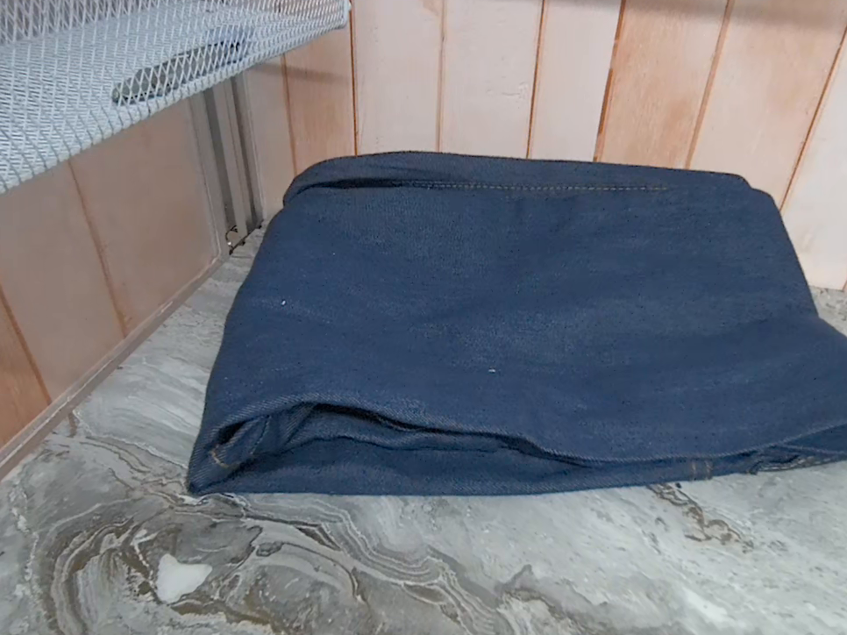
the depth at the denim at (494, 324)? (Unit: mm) It's roughly 308 millimeters from the lens.
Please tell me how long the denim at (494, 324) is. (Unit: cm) Somewhere around 30.0 centimeters.
